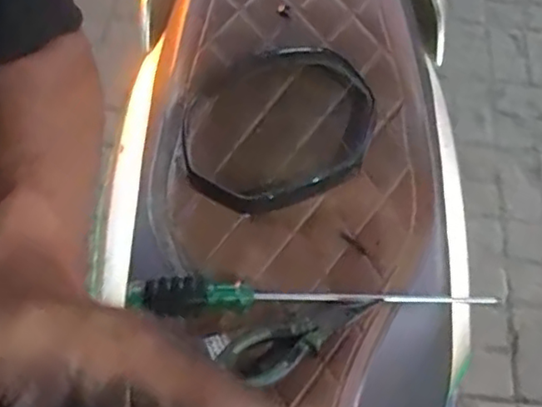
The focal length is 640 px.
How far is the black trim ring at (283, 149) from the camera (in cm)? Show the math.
Edge pixels: (181, 130), (372, 130)
Real size ≈ 17.8 cm
Size in the image = 372 − 181 = 191 px
Distance = focal length × real size ÷ size in the image = 640 × 17.8 ÷ 191 = 59.6 cm
